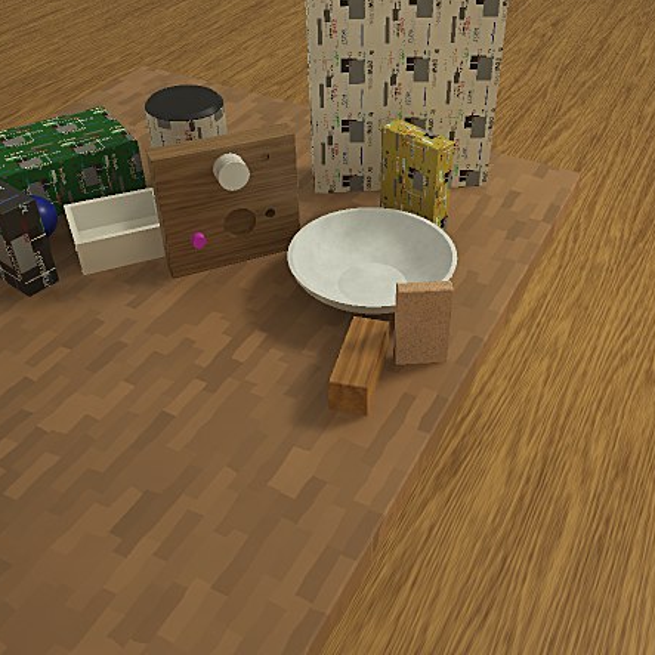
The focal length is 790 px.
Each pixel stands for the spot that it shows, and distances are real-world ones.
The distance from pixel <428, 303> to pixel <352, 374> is 3 in.
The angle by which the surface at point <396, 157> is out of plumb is 0°.
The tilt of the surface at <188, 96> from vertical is 90°.
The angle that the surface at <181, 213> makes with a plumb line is 0°.
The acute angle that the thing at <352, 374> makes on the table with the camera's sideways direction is 75°.
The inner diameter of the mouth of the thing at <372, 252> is 6 in.
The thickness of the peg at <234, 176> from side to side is 1 in.
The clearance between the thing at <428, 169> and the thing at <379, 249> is 1 in.
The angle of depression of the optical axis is 41°.
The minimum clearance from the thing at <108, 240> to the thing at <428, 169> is 8 in.
